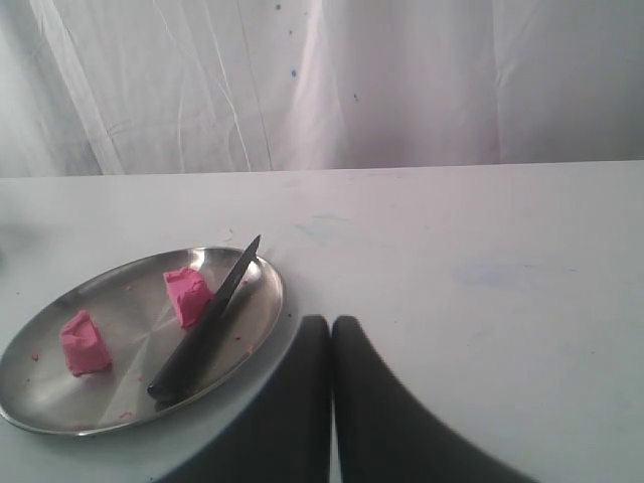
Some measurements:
viewer distance to pixel [634, 373] = 36.7 cm
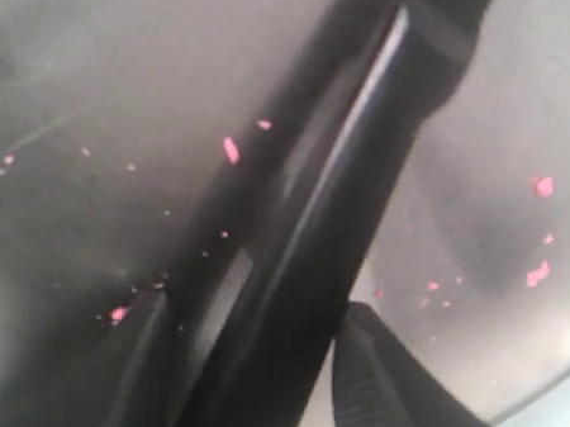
viewer distance to pixel [150, 262] = 12.4 cm
